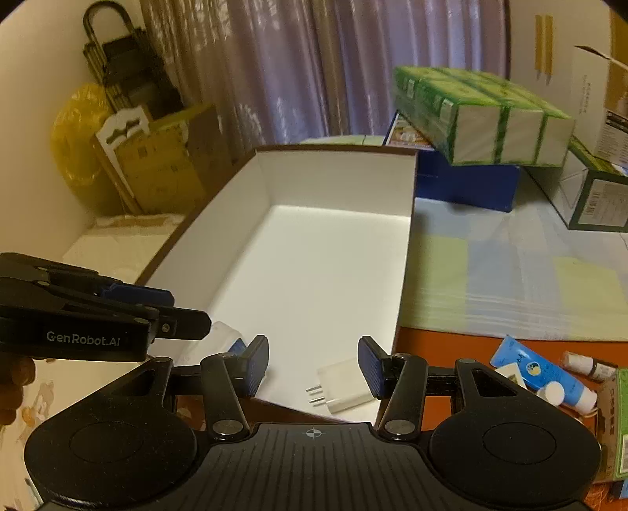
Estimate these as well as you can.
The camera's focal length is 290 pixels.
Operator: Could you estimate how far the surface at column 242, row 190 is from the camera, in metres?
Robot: The surface at column 242, row 190 sits about 0.41 m away.
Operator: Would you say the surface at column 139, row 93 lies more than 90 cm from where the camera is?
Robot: yes
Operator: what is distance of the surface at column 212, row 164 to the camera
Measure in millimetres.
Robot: Its depth is about 1073 mm.
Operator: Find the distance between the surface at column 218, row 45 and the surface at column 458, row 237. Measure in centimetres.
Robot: I'd say 157 cm.
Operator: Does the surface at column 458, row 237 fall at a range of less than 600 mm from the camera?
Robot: yes
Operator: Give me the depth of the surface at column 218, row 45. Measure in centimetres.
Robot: It's roughly 116 cm from the lens.
